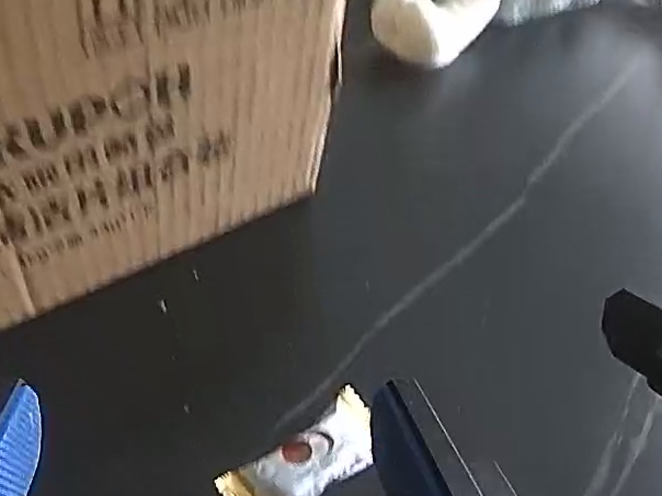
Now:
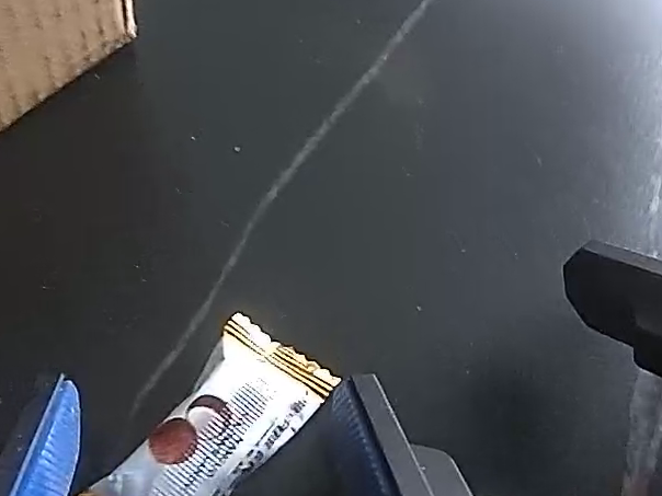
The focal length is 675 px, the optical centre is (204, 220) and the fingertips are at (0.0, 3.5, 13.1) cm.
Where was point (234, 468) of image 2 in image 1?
[329, 475]
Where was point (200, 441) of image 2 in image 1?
[313, 454]
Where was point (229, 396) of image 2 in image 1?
[335, 435]
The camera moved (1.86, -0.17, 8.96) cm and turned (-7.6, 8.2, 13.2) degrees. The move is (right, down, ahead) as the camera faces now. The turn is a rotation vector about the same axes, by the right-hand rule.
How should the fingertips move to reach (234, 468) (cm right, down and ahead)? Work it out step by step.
Same point in image 1: (329, 475)
Lens distortion: too large to triangulate
Depth by eye ≈ 12.1 cm
Right of the camera ≈ 0.6 cm
Down from the camera ≈ 4.7 cm
From the fingertips = (right, down, depth) − fingertips = (0.6, 4.7, 12.1) − (0.0, 3.5, 13.1) = (0.6, 1.2, -1.0) cm
Between the fingers? yes
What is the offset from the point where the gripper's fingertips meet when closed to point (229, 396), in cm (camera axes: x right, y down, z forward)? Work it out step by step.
Same point in image 1: (335, 435)
Lens distortion: too large to triangulate
Depth by eye ≈ 12.8 cm
Right of the camera = (x − centre x) × depth / focal length = (229 − 204) × 12.8 / 675 = 0.5 cm
Down from the camera = (y − centre y) × depth / focal length = (396 − 220) × 12.8 / 675 = 3.3 cm
From the fingertips = (right, down, depth) − fingertips = (0.5, 3.3, 12.8) − (0.0, 3.5, 13.1) = (0.5, -0.2, -0.3) cm
Between the fingers? yes
